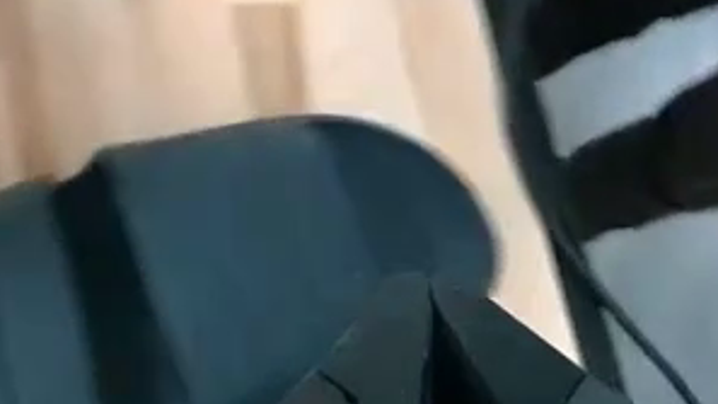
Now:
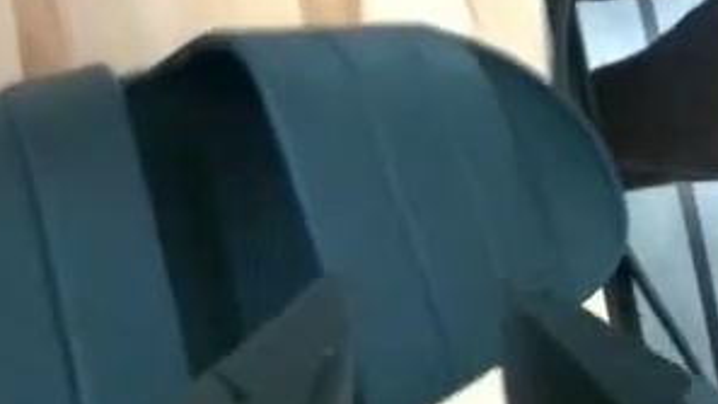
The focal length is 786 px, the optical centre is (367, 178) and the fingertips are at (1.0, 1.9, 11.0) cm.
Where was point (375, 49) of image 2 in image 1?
[227, 144]
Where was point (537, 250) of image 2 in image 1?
[376, 277]
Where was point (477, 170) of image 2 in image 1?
[321, 223]
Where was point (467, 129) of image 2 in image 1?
[307, 192]
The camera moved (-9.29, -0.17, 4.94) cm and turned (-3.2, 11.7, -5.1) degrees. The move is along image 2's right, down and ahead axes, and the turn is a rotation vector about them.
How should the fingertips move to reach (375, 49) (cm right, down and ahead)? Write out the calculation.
Match in image 1: (227, 144)
Lens distortion: small
With the camera's turn undone = (227, 144) rotated by (3.2, -11.7, 5.1) degrees = (58, 76)
Disparity in x = 58 - 375 = -317 px
Pixels from centre = 58 - 367 = -309 px
Depth = (focal length * move right - pixels from centre * move ahead) / disparity = (786 * (-9.29) - (-309) * 4.94) / (-317) = (-7301.94 - (-1526.46)) / (-317) = -5775.48 / (-317) = 18.2 cm
Right of the camera = (x - centre x) * depth / focal length = (375 - 367) * 18.2 / 786 = 0.2 cm
Down from the camera = (y - centre y) * depth / focal length = (49 - 178) * 18.2 / 786 = -3.0 cm
Offset = (right, down, depth) - fingertips = (0.2, -3.0, 18.2) - (1.0, 1.9, 11.0) = (-0.8, -4.9, 7.2) cm
Between the fingers? no
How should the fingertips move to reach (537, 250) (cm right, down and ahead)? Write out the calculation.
Match in image 1: (376, 277)
Lens distortion: small
With the camera's turn undone = (376, 277) rotated by (3.2, -11.7, 5.1) degrees = (207, 227)
Disparity in x = 207 - 537 = -330 px
Pixels from centre = 207 - 367 = -160 px
Depth = (focal length * move right - pixels from centre * move ahead) / disparity = (786 * (-9.29) - (-160) * 4.94) / (-330) = (-7301.94 - (-790.4)) / (-330) = -6511.54 / (-330) = 19.7 cm
Right of the camera = (x - centre x) * depth / focal length = (537 - 367) * 19.7 / 786 = 4.3 cm
Down from the camera = (y - centre y) * depth / focal length = (250 - 178) * 19.7 / 786 = 1.8 cm
Offset = (right, down, depth) - fingertips = (4.3, 1.8, 19.7) - (1.0, 1.9, 11.0) = (3.3, -0.1, 8.7) cm
Between the fingers? no
